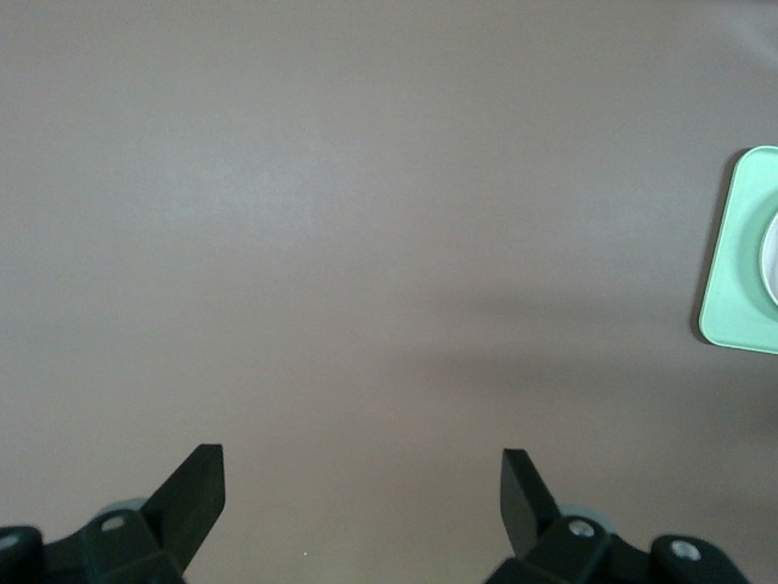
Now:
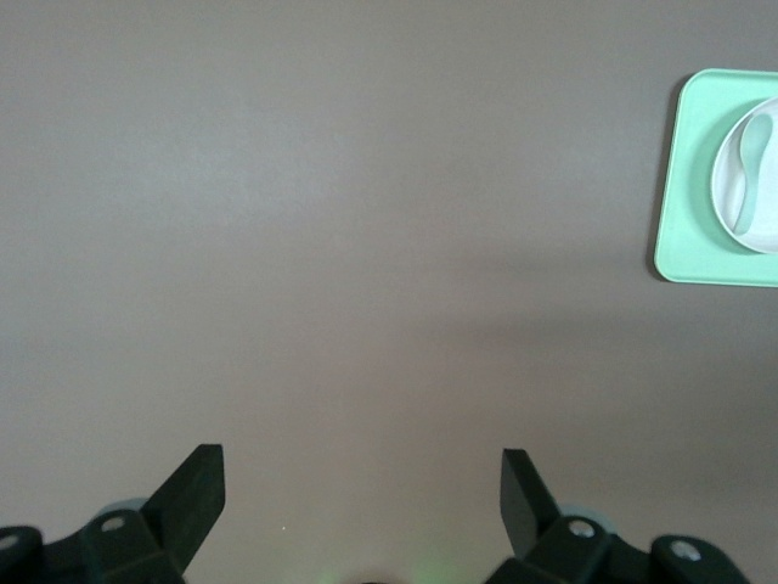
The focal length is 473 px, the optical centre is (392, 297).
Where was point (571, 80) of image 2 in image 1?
[632, 143]
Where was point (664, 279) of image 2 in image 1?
[707, 341]
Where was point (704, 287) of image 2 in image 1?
[746, 354]
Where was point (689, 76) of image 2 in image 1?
[748, 149]
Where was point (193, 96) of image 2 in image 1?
[272, 123]
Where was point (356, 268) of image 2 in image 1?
[407, 301]
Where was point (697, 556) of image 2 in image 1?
on the gripper
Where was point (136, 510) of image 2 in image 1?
on the gripper
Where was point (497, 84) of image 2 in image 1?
[561, 140]
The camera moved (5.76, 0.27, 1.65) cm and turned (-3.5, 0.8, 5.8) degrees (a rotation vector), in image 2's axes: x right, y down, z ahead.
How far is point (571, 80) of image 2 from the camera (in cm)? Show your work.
Match in image 1: (632, 143)
Lens distortion: small
Corrected for the turn = (632, 143) rotated by (3.5, -0.8, -5.8) degrees = (611, 88)
Parallax in x = 611 − 571 = 40 px
Pixels from centre = 611 − 392 = 219 px
Depth = (focal length × move right − pixels from centre × move ahead) ÷ parallax = (473 × 5.76 − 219 × 1.65) ÷ 40 = (2724.48 − 361.35) ÷ 40 = 2363.13 ÷ 40 = 59.1 cm
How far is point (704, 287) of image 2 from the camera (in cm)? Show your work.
Match in image 1: (746, 354)
Lens distortion: small
Corrected for the turn = (746, 354) rotated by (3.5, -0.8, -5.8) degrees = (737, 289)
Parallax in x = 737 − 704 = 33 px
Pixels from centre = 737 − 392 = 345 px
Depth = (focal length × move right − pixels from centre × move ahead) ÷ parallax = (473 × 5.76 − 345 × 1.65) ÷ 33 = (2724.48 − 569.25) ÷ 33 = 2155.23 ÷ 33 = 65.3 cm
